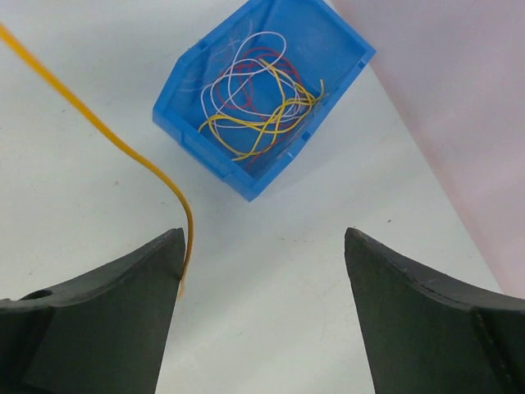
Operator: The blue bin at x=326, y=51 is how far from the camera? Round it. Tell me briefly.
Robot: Approximately 44 centimetres.
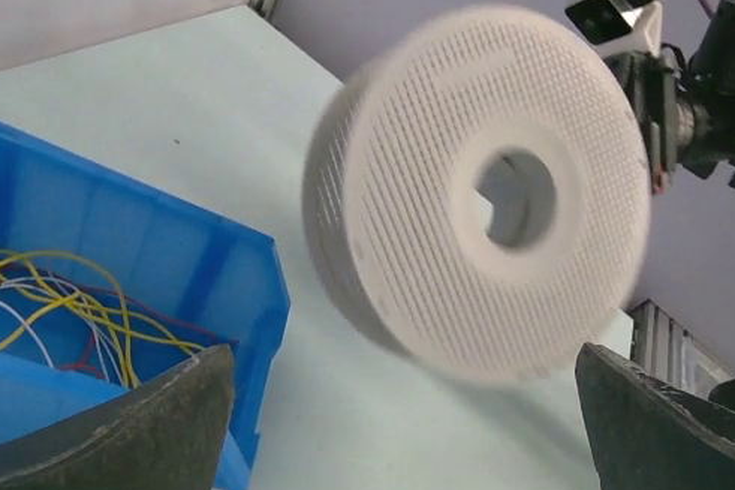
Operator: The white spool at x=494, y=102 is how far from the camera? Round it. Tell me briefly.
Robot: Approximately 29 centimetres.
